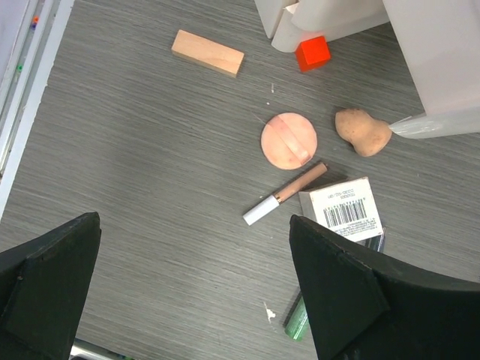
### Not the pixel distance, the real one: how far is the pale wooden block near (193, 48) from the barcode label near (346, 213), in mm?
227mm.

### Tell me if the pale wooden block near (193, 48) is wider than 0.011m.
Yep.

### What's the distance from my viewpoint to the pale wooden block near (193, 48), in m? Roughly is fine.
0.34m.

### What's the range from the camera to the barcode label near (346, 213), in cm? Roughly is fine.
30cm.

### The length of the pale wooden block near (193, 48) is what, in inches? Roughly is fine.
3in.

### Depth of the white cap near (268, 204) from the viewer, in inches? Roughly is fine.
13in.

